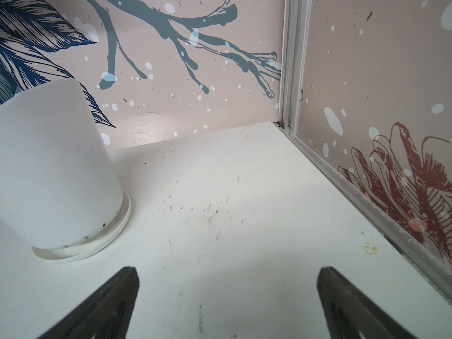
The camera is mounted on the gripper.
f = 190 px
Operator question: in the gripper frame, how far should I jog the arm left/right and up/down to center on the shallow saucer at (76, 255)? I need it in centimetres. 17.8 left and 9.8 down
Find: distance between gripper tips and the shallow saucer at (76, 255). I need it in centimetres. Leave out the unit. 22.4
